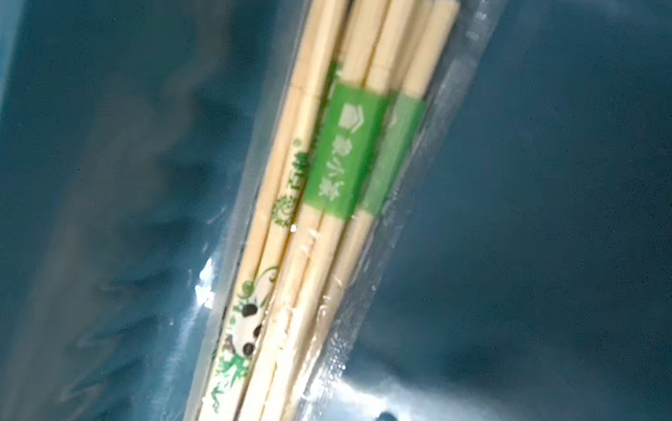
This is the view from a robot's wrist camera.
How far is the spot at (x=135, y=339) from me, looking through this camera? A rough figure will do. ~12 cm.
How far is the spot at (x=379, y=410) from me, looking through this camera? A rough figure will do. ~12 cm.
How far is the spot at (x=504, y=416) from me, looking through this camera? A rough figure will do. ~11 cm.
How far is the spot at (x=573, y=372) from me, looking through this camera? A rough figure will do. ~11 cm.
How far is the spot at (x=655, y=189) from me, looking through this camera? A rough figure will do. ~10 cm.
